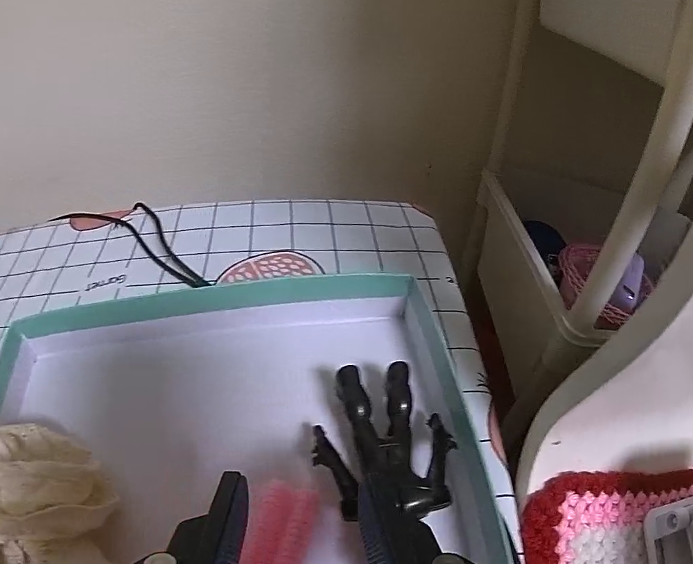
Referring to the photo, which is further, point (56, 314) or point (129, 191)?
point (129, 191)

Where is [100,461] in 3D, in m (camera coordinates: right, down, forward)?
(-0.115, 0.080, 0.161)

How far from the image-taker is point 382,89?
1.156ft

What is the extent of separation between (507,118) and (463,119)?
0.042 meters

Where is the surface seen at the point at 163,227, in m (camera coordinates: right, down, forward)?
(-0.137, -0.046, 0.305)

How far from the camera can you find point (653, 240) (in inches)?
16.89

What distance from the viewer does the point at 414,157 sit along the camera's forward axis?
39.8cm

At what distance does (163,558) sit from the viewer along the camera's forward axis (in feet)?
0.214

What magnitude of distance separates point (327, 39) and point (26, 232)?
12.13 inches

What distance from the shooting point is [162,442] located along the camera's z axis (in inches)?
6.81

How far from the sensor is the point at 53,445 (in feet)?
0.463

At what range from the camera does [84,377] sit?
195 millimetres

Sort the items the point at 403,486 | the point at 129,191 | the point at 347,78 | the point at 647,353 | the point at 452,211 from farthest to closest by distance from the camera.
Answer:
the point at 452,211 → the point at 129,191 → the point at 347,78 → the point at 403,486 → the point at 647,353

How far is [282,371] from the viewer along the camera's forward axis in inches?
8.16

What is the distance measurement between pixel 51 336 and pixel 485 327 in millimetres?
388

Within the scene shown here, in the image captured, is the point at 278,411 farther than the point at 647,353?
Yes

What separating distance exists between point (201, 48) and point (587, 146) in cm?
36.5

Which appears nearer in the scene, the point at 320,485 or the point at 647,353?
the point at 647,353

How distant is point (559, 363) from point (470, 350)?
71mm

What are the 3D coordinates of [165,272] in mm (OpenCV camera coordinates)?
(-120, -10, 269)

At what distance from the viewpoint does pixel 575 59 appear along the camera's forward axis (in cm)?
30.8

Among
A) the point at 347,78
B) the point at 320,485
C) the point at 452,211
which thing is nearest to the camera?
the point at 320,485

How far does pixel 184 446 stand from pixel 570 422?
17.4cm
